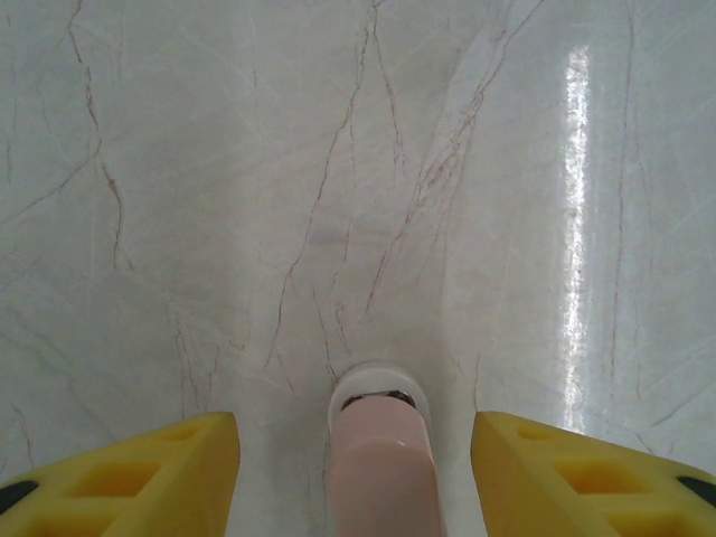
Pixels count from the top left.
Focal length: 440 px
The pink stapler near (380, 471) — depth in mm? Answer in a sentence.
It's 74 mm away.

camera to the point at (458, 205) distance pls
Measure in mm. Tell me briefly.
Maybe 122 mm.

Say how far the pink stapler near (380, 471) is from the point at (163, 284). Measure in mm. Answer in a sentence.
The distance is about 84 mm.

The point at (465, 141) or the point at (377, 427), farther from camera? Tell me briefly.
the point at (465, 141)

How far does the point at (154, 415) lie from the point of view of this shot in mm? Tell me briefly.
Roughly 128 mm.

What's the z-distance of the point at (710, 397) from the camera in mm? Tell me briefly.
122 mm or so.

Tell me the distance from the camera to the point at (163, 284). Measure in mm. Answer in a sentence.
I'd say 126 mm.

How far back from the lens is the point at (702, 356) in mm? Tell me briefly.
Roughly 121 mm from the viewpoint.

